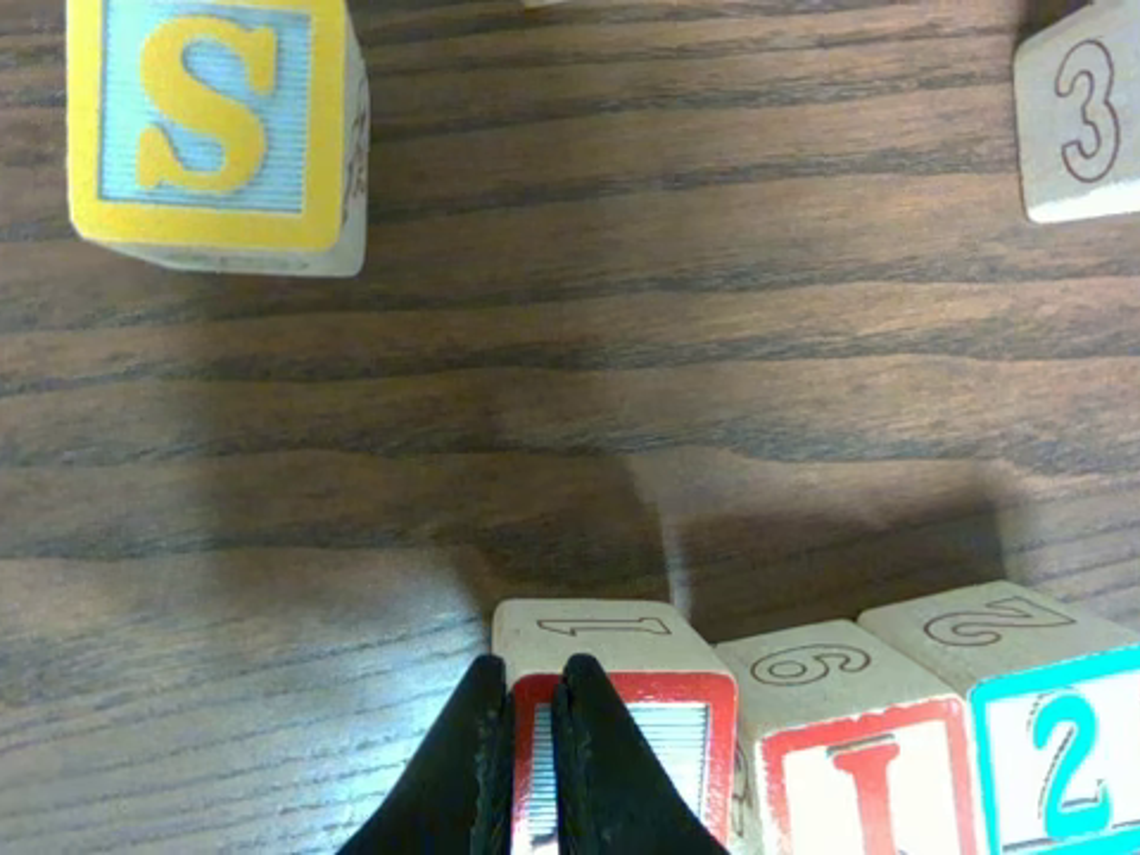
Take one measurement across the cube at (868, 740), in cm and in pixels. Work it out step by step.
True size ≈ 3.1 cm
Edges: (738, 751), (968, 732)
Size in the image = √((968 - 738)² + (751 - 732)²) = 231 px
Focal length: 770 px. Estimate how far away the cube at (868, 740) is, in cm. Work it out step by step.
Depth = focal length × true size / size in the image = 770 × 3.1 / 231 = 10.3 cm
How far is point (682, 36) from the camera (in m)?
0.12
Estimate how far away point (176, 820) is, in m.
0.12
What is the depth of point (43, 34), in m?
0.11
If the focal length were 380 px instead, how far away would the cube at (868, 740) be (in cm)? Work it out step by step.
Depth = focal length × true size / size in the image = 380 × 3.1 / 231 = 5.1 cm
